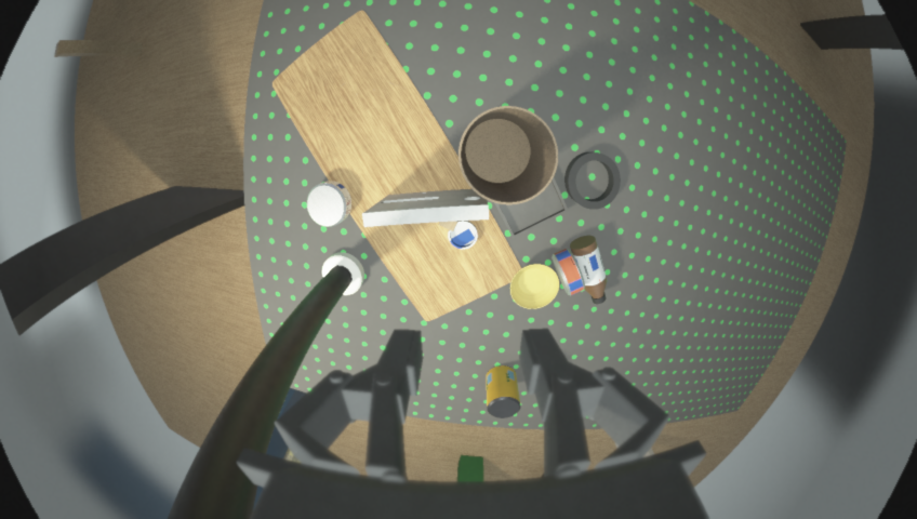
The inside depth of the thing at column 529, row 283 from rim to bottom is 2.6 cm.
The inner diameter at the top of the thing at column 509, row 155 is 11.9 cm.
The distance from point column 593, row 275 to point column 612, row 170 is 19.8 cm.
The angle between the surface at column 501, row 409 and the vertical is 90°.
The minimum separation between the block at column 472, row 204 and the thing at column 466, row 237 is 3.6 cm.
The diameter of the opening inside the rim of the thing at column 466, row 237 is 4.8 cm.
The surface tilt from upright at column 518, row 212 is 90°.
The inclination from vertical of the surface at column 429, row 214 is 89°.
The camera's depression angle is 67°.
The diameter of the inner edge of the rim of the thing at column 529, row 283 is 9.4 cm.
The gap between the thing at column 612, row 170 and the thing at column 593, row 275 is 5.2 cm.
